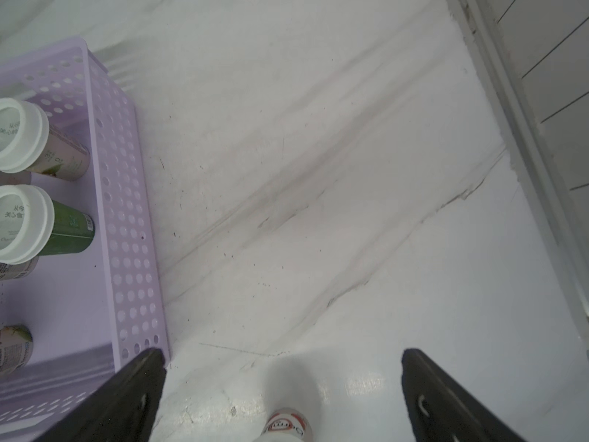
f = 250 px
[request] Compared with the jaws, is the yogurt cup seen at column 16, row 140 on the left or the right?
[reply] Left
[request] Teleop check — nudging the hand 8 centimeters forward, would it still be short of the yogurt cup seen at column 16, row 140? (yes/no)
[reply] Yes
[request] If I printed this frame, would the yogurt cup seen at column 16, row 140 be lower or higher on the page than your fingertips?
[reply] Higher
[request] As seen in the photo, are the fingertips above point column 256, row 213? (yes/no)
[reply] No
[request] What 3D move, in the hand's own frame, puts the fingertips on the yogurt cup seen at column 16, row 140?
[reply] 25.7 centimeters left / 4.7 centimeters up / 17.8 centimeters forward
